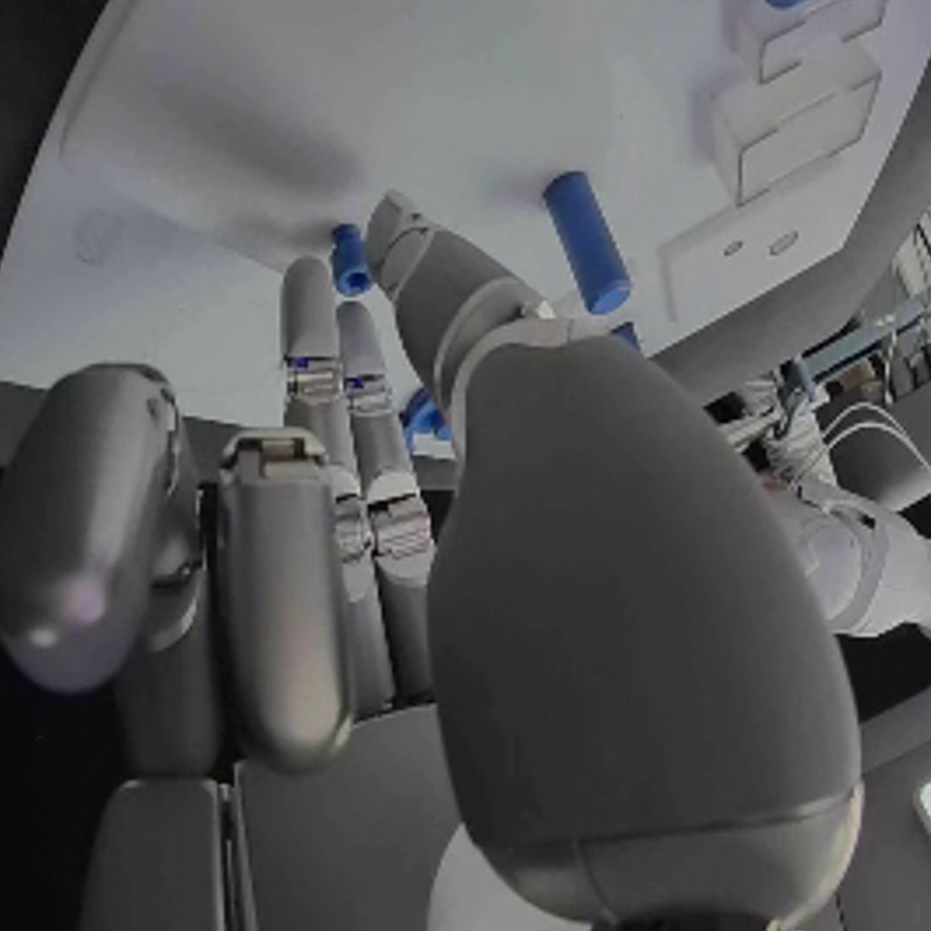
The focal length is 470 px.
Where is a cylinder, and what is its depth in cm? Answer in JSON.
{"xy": [572, 201], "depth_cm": 14.6}
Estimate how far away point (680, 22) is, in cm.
11.4
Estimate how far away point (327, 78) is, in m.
0.101
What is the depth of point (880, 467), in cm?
113.7
